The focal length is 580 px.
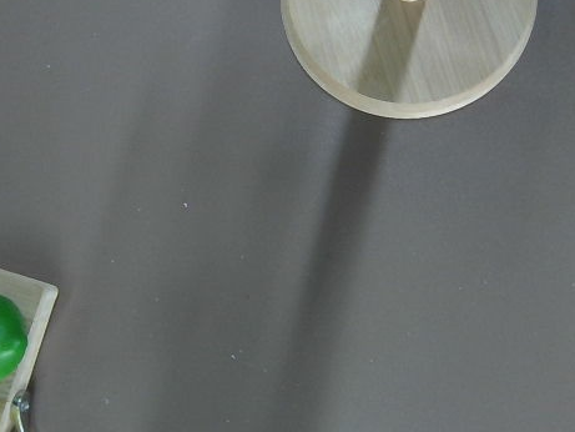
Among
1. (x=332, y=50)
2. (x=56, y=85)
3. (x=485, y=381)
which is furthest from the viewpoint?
(x=56, y=85)

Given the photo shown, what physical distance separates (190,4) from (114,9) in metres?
0.047

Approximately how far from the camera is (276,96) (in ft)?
1.119

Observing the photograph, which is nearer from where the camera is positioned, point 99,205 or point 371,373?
point 371,373

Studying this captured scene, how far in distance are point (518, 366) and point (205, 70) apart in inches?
9.64

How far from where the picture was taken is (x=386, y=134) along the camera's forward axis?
33.3 cm

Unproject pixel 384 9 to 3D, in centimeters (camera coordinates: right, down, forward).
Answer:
(5.6, -11.8, 33.0)

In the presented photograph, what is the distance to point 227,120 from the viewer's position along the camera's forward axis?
0.341 metres

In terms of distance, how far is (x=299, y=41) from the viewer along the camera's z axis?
334 millimetres

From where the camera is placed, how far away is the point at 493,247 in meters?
0.318

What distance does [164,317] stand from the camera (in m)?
0.329

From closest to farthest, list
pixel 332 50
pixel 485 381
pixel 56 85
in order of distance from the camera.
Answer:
pixel 485 381 < pixel 332 50 < pixel 56 85

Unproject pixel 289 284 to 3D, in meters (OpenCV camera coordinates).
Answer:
(0.001, 0.038, 0.325)

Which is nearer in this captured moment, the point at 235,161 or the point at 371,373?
the point at 371,373

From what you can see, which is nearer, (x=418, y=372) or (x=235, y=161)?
(x=418, y=372)

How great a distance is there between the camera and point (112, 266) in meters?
0.335

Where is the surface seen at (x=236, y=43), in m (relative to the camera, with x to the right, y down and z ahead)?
(-0.031, -0.104, 0.348)

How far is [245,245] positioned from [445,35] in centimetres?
16.5

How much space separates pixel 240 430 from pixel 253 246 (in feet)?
0.332

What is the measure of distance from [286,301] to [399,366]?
0.072 metres

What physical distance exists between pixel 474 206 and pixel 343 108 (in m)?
0.094

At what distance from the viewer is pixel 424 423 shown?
0.309 metres

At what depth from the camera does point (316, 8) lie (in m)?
0.335
